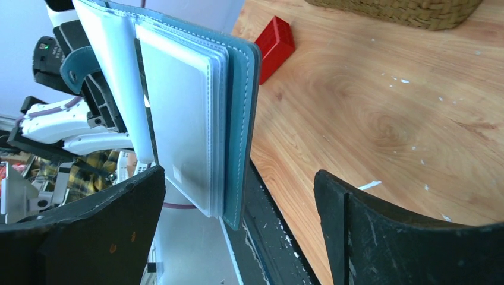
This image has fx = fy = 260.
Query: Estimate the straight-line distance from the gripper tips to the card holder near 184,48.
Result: 7.6 cm
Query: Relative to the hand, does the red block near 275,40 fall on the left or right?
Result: Right
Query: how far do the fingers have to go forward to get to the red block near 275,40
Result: 30.1 cm
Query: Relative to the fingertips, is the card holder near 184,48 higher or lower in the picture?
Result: Higher
